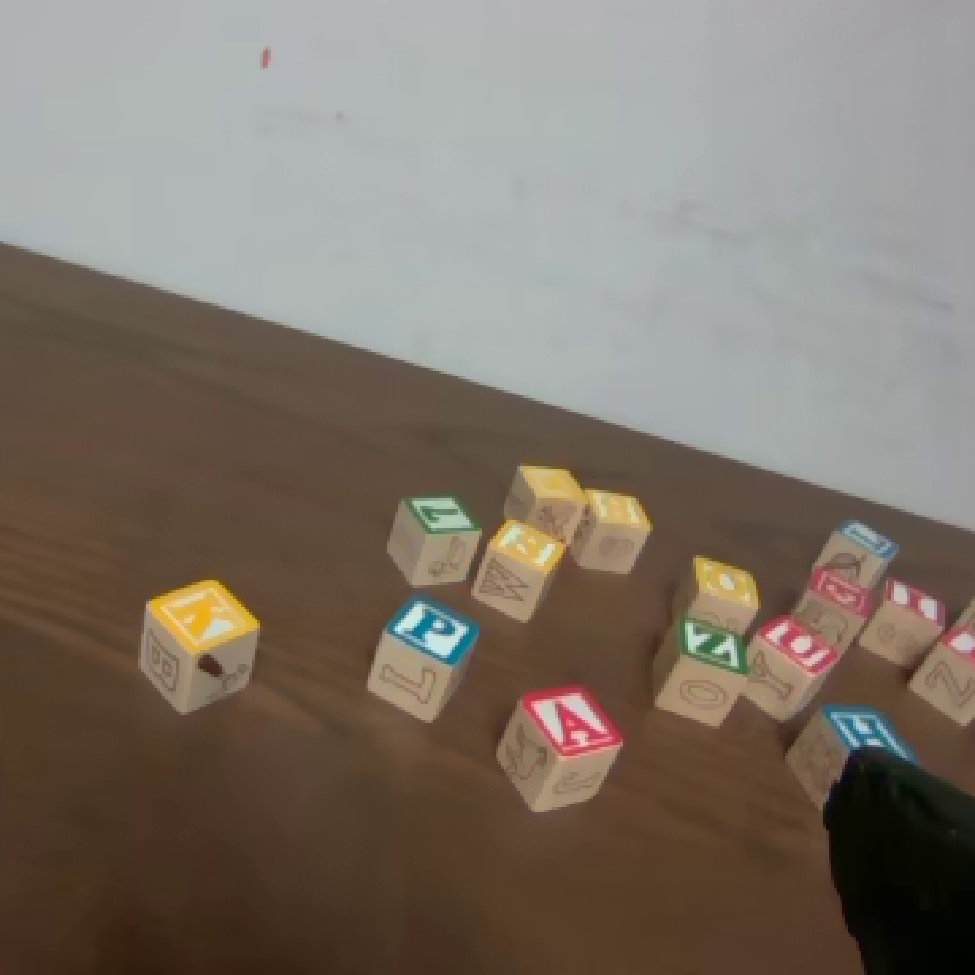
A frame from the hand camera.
Does the wooden cube at (559, 748) measure less than 7 cm in width? Reply YES or NO.
=> YES
Can you tell me if the blue-faced cube at (426, 637) is too wide for a gripper that opens to 2 cm? Reply YES or NO.
=> YES
The spot occupied by the wooden cube at (559, 748) is where the blue-faced cube at (426, 637) needs to end up; what move in the camera's left/right, up/down and forward/back directions gets it there? (Unit: centimetres)
=> Right 4.4 cm, down 3.3 cm and back 3.0 cm
